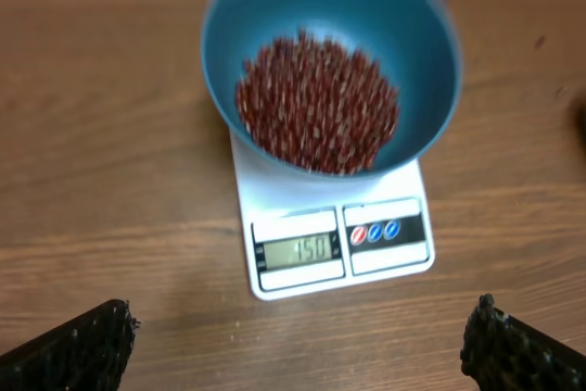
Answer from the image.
what in-plane offset gets the end effector aligned with the bowl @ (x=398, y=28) in the wrist cam view
=> Right: 72 mm / up: 69 mm.
Approach-axis distance from fingertips to the bowl, please.
=> 230 mm.
The scale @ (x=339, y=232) on the left side of the tool?
=> No.
How far ahead of the fingertips, along the gripper's axis, is the scale?
=> 172 mm.
